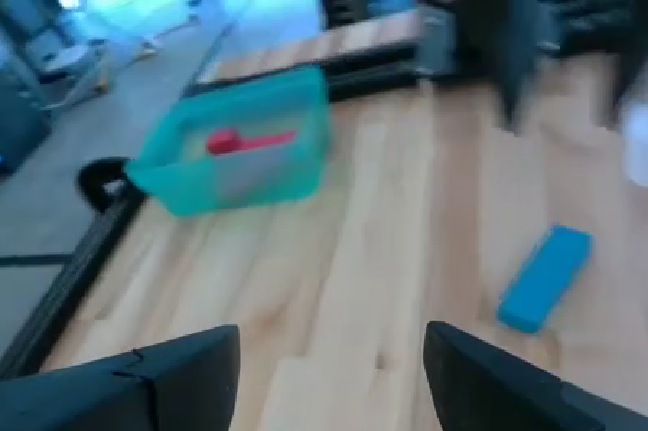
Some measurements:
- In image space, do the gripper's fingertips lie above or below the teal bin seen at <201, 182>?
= below
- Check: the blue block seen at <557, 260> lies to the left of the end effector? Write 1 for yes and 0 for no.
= 0
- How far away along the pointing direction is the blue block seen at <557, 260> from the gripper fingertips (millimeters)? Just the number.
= 173
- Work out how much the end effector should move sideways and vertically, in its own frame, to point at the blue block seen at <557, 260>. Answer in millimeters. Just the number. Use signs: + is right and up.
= 155, -39
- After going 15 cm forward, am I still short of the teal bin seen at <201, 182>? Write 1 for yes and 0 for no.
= 1
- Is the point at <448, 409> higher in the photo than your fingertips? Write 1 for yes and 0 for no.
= 0
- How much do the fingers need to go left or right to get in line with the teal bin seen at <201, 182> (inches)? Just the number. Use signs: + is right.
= -3.7
